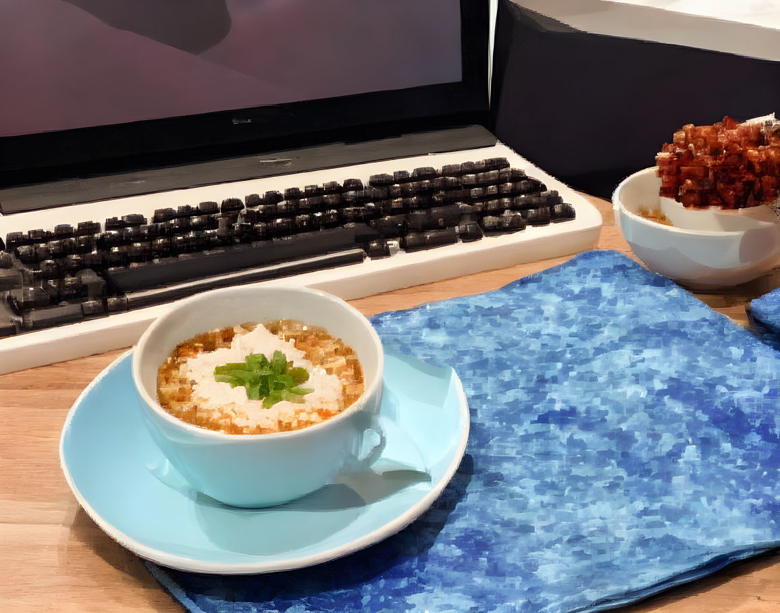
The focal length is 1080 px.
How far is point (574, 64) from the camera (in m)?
0.632
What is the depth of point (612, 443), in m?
0.438
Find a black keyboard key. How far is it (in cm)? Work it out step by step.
Position in the image: (230, 259)
Opposite edges: (109, 280), (354, 235)
Apparent span = √((354 − 109)² + (280 − 235)²) = 249 px
Real span ≈ 12.6 cm
Distance = focal length × real span / apparent span = 1080 × 12.6 / 249 = 54.7 cm
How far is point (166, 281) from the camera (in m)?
0.532
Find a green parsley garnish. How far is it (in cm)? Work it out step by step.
Position in the image: (266, 378)
Opposite edges: (214, 368), (313, 390)
Apparent span = √((313 − 214)² + (390 − 368)²) = 101 px
Real span ≈ 3.8 cm
Distance = focal length × real span / apparent span = 1080 × 3.8 / 101 = 40.6 cm
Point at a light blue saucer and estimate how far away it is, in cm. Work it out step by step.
Position in the image: (266, 532)
Opposite edges: (75, 495), (459, 461)
Apparent span = √((459 − 75)² + (495 − 461)²) = 386 px
Real span ≈ 14.3 cm
Distance = focal length × real span / apparent span = 1080 × 14.3 / 386 = 40.0 cm
